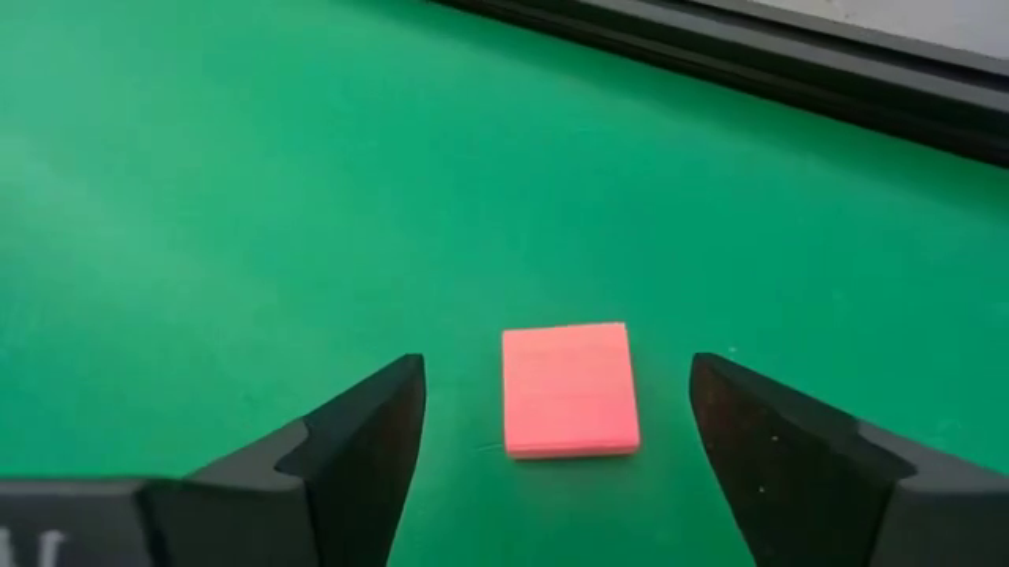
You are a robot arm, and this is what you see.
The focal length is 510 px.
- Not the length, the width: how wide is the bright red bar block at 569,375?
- 0.032 m.
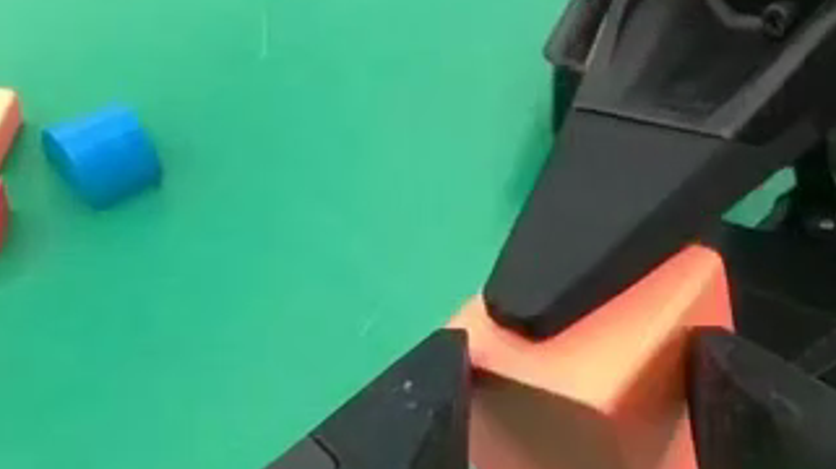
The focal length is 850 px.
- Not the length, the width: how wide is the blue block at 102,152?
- 0.032 m.
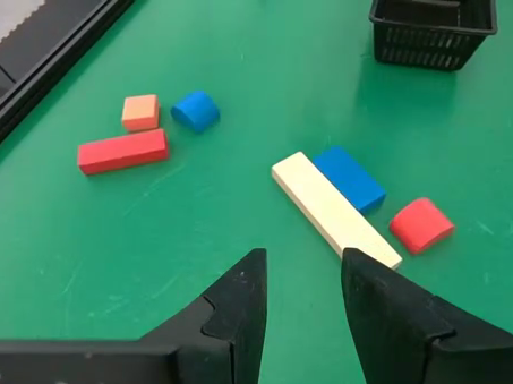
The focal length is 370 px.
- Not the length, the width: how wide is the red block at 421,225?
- 0.034 m.
